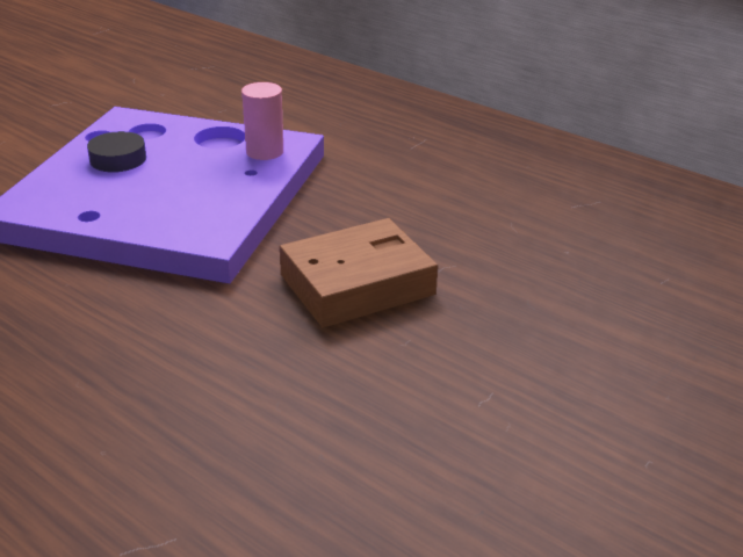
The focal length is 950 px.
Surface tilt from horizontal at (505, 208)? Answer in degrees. 0
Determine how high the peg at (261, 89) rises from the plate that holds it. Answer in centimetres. 5
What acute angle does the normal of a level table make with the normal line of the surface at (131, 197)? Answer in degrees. 0
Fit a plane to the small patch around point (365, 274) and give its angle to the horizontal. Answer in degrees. 0
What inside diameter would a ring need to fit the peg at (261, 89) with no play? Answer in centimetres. 3
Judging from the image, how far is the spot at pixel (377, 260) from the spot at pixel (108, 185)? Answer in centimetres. 20
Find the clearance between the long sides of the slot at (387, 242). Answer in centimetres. 1
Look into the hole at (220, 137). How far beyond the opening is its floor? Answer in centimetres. 1
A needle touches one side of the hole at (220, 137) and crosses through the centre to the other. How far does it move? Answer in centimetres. 4
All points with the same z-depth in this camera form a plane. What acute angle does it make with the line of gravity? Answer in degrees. 34
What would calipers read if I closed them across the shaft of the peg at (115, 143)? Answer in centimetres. 4
